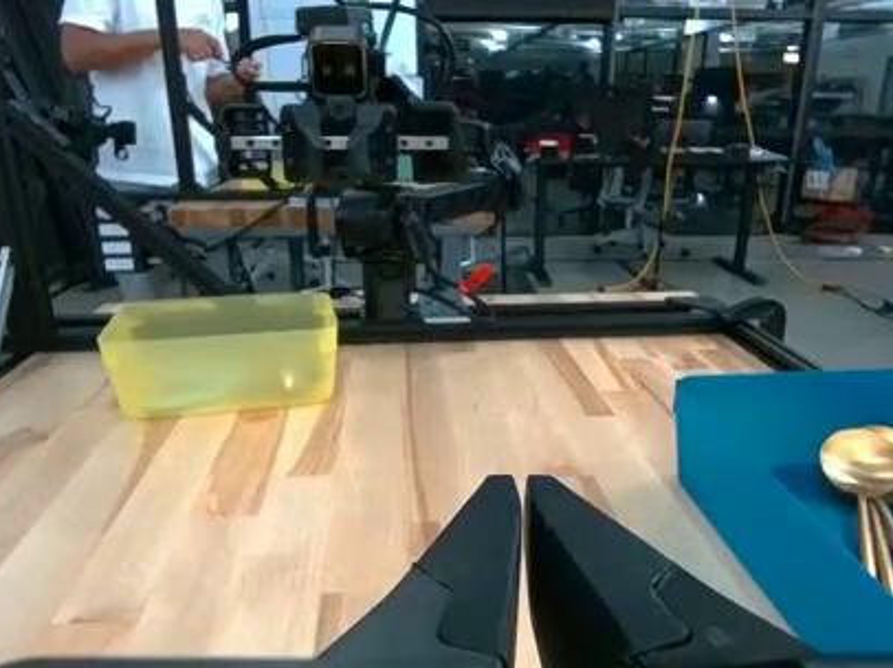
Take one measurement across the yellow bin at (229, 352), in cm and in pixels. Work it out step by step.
Real size ≈ 16.0 cm
Edges: (105, 362), (335, 345)
Apparent size = √((335 - 105)² + (362 - 345)²) = 231 px
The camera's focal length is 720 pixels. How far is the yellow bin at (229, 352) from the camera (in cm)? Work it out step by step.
Distance = focal length · real size / apparent size = 720 · 16.0 / 231 = 49.9 cm
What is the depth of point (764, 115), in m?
3.72
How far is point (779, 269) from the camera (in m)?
3.60
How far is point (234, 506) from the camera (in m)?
0.40
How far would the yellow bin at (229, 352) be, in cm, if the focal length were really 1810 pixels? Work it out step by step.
Distance = focal length · real size / apparent size = 1810 · 16.0 / 231 = 125.4 cm
